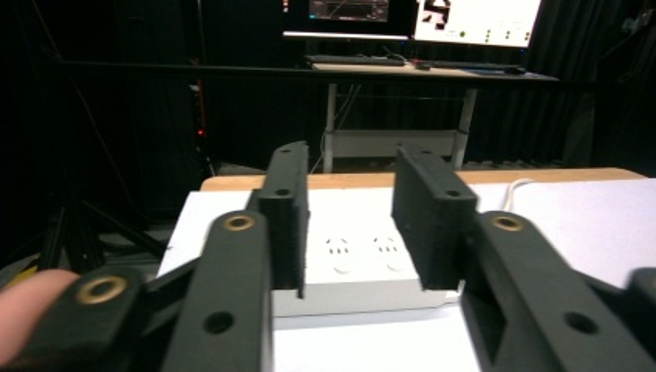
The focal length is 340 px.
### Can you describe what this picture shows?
An open black gripper is in front of a white box-like power strip with sockets on a white-covered table, with a desk and lit monitors in a dark room behind it.

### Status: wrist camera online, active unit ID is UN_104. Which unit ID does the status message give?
The active unit ID is UN_104.

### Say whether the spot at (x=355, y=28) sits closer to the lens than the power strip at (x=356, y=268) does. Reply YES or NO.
NO.

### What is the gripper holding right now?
Nothing, its jaws are open

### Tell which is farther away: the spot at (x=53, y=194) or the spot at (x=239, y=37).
The spot at (x=239, y=37) is the farther one.

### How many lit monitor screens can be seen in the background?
Two screens

